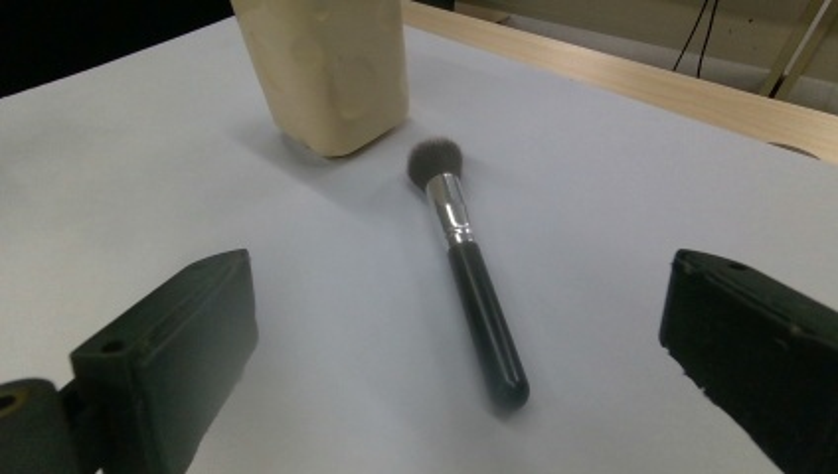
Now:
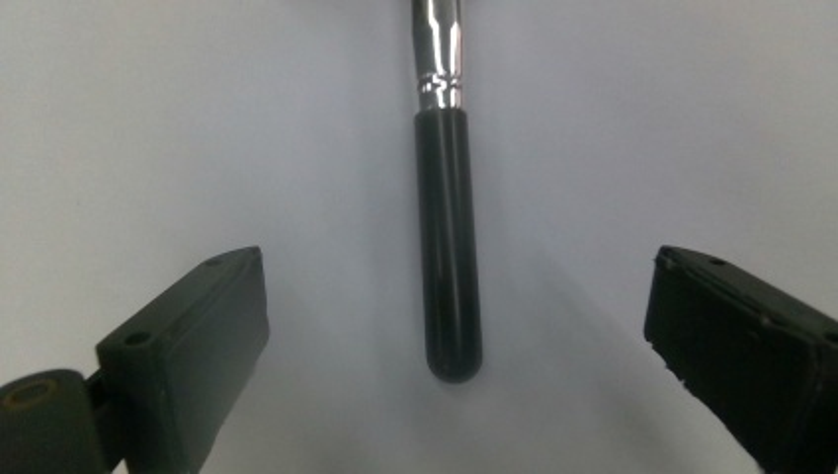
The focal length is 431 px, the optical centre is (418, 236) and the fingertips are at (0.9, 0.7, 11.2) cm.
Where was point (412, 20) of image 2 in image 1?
[434, 205]
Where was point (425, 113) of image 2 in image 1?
[452, 248]
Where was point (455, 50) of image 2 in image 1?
[463, 214]
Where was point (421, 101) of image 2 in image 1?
[449, 243]
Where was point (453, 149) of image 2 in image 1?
[474, 262]
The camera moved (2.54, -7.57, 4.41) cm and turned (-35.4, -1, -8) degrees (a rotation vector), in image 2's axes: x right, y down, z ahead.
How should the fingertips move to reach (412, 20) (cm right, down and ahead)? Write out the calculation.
Same point in image 1: (434, 205)
Lens distortion: small
With the camera's turn undone = (434, 205) rotated by (35.4, 1, 8) degrees = (476, -114)
Shift in y = -114 − 20 = -134 px
Pixels from centre = -114 − 236 = -350 px
Depth = (focal length × move down − pixels from centre × move ahead) ÷ shift = (431 × (-7.57) − (-350) × 4.41) ÷ (-134) = (-3262.67 − (-1543.5)) ÷ (-134) = -1719.17 ÷ (-134) = 12.8 cm
Right of the camera = (x − centre x) × depth ÷ focal length = (412 − 418) × 12.8 ÷ 431 = -0.2 cm
Down from the camera = (y − centre y) × depth ÷ focal length = (20 − 236) × 12.8 ÷ 431 = -6.4 cm
From the fingertips = (right, down, depth) − fingertips = (-0.2, -6.4, 12.8) − (0.9, 0.7, 11.2) = (-1.1, -7.1, 1.6) cm
Between the fingers? no
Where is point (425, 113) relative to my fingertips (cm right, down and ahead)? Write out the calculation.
Same point in image 1: (452, 248)
Lens distortion: small
With the camera's turn undone = (452, 248) rotated by (35.4, 1, 8) degrees = (487, -45)
Shift in y = -45 − 113 = -158 px
Pixels from centre = -45 − 236 = -281 px
Depth = (focal length × move down − pixels from centre × move ahead) ÷ shift = (431 × (-7.57) − (-281) × 4.41) ÷ (-158) = (-3262.67 − (-1239.21)) ÷ (-158) = -2023.46 ÷ (-158) = 12.8 cm
Right of the camera = (x − centre x) × depth ÷ focal length = (425 − 418) × 12.8 ÷ 431 = 0.2 cm
Down from the camera = (y − centre y) × depth ÷ focal length = (113 − 236) × 12.8 ÷ 431 = -3.7 cm
From the fingertips = (right, down, depth) − fingertips = (0.2, -3.7, 12.8) − (0.9, 0.7, 11.2) = (-0.7, -4.4, 1.6) cm
Between the fingers? no
